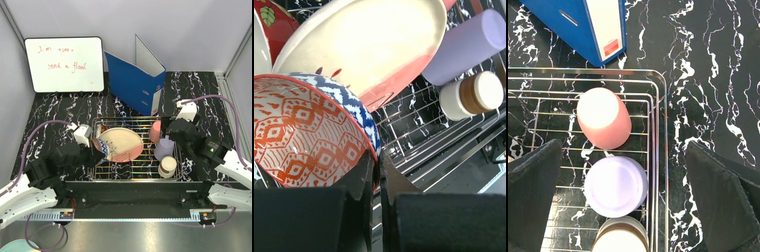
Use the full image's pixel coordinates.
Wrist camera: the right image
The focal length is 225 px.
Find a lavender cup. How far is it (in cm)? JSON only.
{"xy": [614, 186], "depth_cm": 22.6}
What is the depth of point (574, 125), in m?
0.41
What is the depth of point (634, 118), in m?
0.41
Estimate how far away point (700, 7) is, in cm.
46.6
